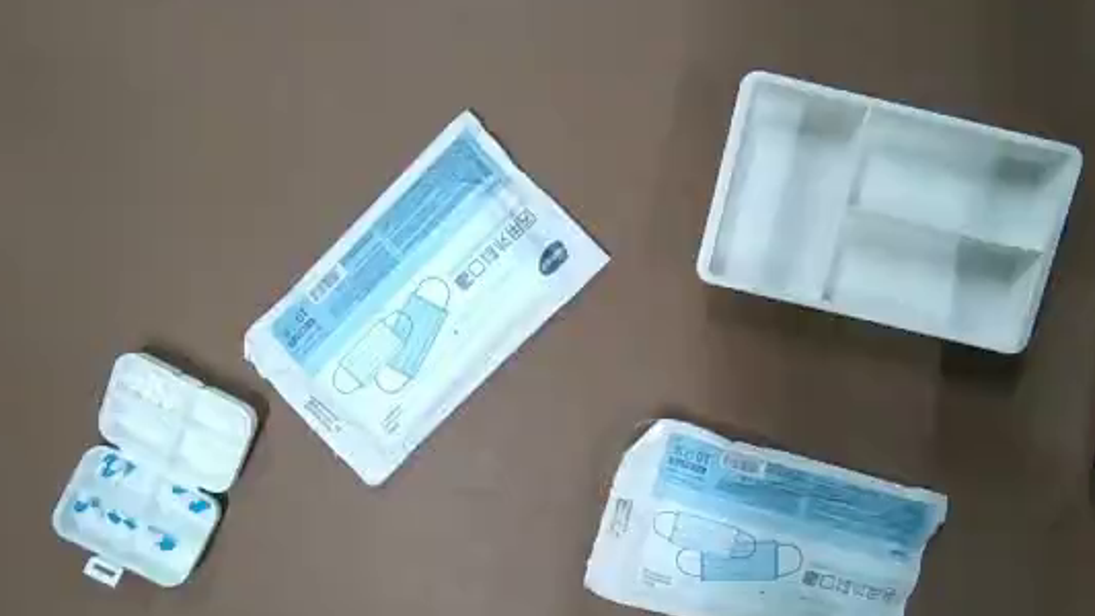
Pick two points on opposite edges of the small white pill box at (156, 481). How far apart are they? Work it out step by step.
Physical size ~ 10.7 cm
Opposite edges: (87, 452), (218, 507)
Size in pixels = sqrt((218 - 87)**2 + (507 - 452)**2) = 142 px
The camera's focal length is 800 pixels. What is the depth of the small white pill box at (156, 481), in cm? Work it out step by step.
Depth = focal length * physical size / size in pixels = 800 * 10.7 / 142 = 60.3 cm
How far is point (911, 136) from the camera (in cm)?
55.5
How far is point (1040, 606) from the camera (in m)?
0.603
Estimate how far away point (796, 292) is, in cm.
57.7
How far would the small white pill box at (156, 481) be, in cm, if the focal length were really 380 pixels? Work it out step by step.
Depth = focal length * physical size / size in pixels = 380 * 10.7 / 142 = 28.6 cm
